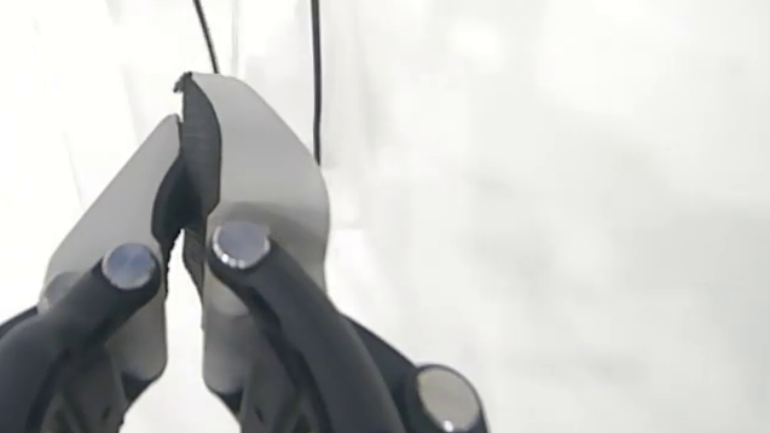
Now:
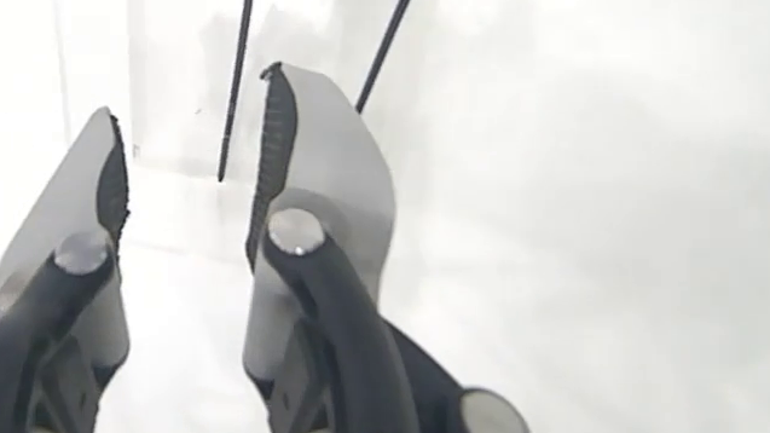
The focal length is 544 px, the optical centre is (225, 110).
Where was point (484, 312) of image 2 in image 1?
[506, 266]
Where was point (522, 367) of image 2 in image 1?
[565, 321]
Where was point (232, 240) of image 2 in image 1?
hidden
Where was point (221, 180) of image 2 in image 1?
hidden
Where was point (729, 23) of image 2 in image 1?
out of view
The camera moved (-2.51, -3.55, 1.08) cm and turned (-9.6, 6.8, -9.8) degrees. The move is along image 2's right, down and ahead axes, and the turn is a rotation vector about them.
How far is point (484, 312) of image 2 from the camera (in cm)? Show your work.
In image 1: (506, 266)
Lens distortion: small
Corrected for the turn = (506, 266) rotated by (9.6, -6.8, 9.8) degrees = (400, 202)
Disparity in y = 202 - 312 = -110 px
Pixels from centre = 202 - 110 = 92 px
Depth = (focal length * move down - pixels from centre * move ahead) / disparity = (544 * (-3.55) - 92 * 1.08) / (-110) = (-1931.2 - 99.36) / (-110) = -2030.56 / (-110) = 18.5 cm
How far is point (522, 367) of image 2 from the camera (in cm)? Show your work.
In image 1: (565, 321)
Lens distortion: small
Corrected for the turn = (565, 321) rotated by (9.6, -6.8, 9.8) degrees = (438, 256)
Disparity in y = 256 - 367 = -111 px
Pixels from centre = 256 - 110 = 146 px
Depth = (focal length * move down - pixels from centre * move ahead) / disparity = (544 * (-3.55) - 146 * 1.08) / (-111) = (-1931.2 - 157.68) / (-111) = -2088.88 / (-111) = 18.8 cm
